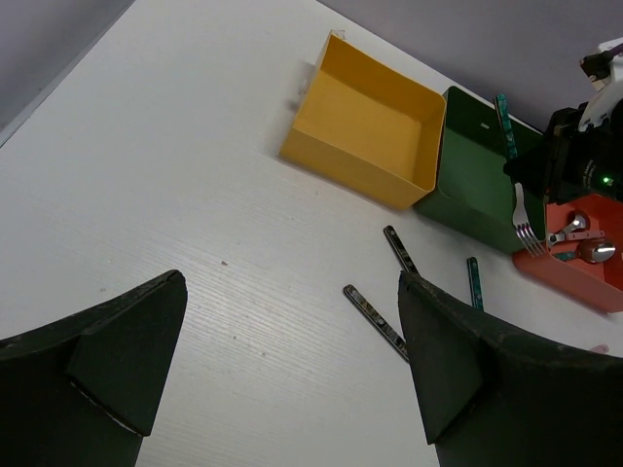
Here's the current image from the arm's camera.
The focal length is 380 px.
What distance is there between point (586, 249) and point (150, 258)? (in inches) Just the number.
25.9
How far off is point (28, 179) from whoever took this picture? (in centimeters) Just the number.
38.0
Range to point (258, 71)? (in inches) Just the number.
21.1
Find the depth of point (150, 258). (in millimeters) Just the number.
391
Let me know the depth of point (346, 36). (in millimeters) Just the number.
634
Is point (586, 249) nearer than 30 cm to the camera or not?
No
